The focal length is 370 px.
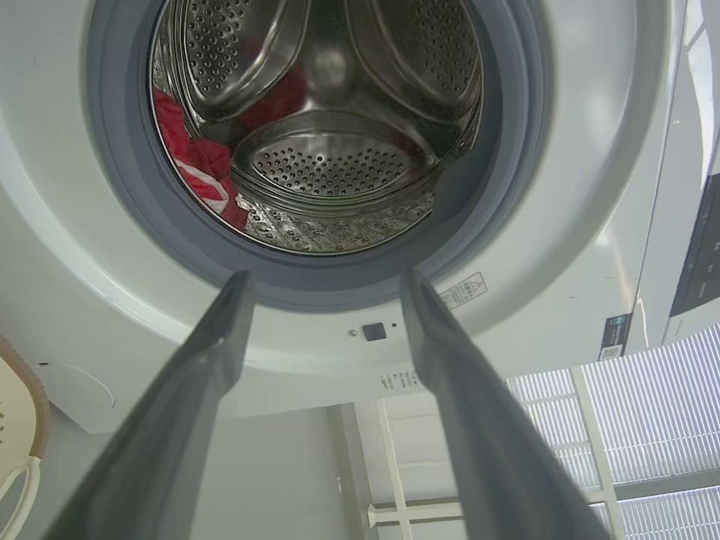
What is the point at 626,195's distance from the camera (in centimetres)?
28.8

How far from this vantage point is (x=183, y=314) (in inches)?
14.74

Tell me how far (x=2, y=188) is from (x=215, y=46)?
0.42 m

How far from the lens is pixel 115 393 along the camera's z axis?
1.423ft

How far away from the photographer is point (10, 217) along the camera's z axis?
0.918 feet

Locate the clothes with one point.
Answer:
[196, 161]

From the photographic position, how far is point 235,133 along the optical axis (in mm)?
643

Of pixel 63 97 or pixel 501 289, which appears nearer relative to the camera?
pixel 63 97

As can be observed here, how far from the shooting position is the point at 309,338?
0.40 metres

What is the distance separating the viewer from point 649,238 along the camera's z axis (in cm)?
31.3

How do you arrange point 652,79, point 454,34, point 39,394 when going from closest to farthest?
point 652,79 → point 39,394 → point 454,34

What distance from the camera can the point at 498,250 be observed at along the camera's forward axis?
0.34 metres

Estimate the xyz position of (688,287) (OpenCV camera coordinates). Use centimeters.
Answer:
(30.5, 1.6, 35.3)

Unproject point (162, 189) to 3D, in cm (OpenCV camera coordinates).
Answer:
(-18.2, -7.4, 32.2)

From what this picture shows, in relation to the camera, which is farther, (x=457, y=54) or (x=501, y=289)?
(x=457, y=54)

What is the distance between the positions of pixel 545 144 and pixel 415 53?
0.38 m

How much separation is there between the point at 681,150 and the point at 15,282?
1.893 ft

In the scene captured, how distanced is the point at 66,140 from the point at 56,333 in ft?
0.72
